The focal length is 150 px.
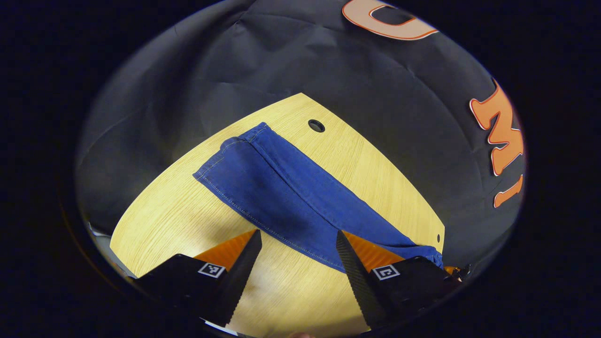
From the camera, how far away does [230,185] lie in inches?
9.33

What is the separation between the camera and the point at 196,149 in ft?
0.787

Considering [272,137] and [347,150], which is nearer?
[272,137]

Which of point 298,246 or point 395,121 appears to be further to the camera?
point 395,121

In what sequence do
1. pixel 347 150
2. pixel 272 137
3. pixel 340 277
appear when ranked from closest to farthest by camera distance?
pixel 340 277 < pixel 272 137 < pixel 347 150

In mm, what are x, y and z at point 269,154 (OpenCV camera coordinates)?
(-64, -41, 302)

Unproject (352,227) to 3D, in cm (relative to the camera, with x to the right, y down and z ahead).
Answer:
(11.6, 14.1, 29.6)

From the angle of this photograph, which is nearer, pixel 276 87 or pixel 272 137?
pixel 272 137

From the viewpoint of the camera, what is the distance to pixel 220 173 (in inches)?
9.35

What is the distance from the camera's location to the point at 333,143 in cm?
43.2

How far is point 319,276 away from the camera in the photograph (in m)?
0.212

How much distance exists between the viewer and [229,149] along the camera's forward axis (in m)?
0.239

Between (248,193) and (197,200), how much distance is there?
0.298 feet

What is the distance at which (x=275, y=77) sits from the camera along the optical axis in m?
0.476

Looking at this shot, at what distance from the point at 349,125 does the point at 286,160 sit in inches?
14.13

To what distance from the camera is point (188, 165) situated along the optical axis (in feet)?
0.717

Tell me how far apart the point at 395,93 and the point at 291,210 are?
1.519 ft

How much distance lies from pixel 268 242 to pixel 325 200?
0.151 metres

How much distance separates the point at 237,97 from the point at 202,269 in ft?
2.151

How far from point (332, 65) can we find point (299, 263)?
61.3 cm

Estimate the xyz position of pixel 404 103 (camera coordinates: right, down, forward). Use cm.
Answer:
(31.5, -23.3, 33.0)

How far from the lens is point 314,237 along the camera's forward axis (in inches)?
9.91

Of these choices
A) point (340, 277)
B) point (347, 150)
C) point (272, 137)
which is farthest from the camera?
point (347, 150)
